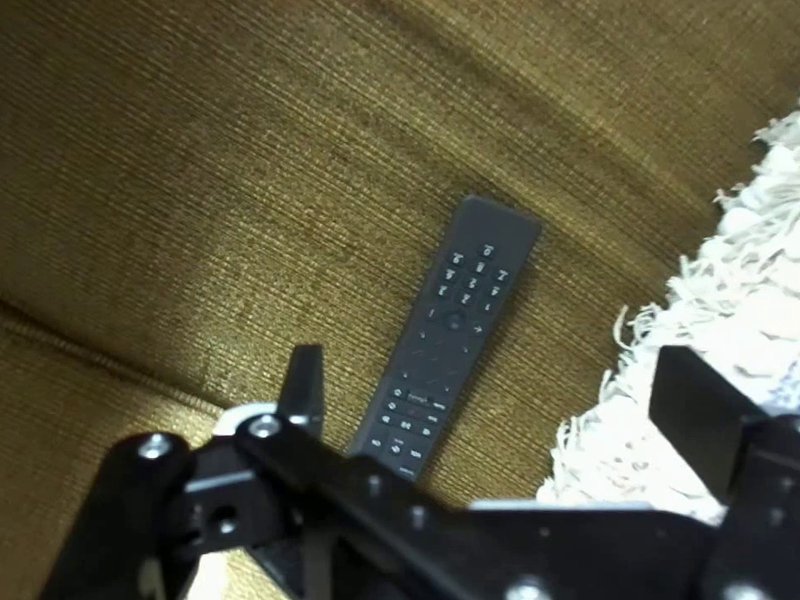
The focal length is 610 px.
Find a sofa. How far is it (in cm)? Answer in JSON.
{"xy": [165, 167], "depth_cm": 31.5}
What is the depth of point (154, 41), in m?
0.30
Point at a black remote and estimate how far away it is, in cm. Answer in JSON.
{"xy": [448, 332], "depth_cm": 34.1}
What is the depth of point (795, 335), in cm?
25.9
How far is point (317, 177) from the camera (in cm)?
32.4
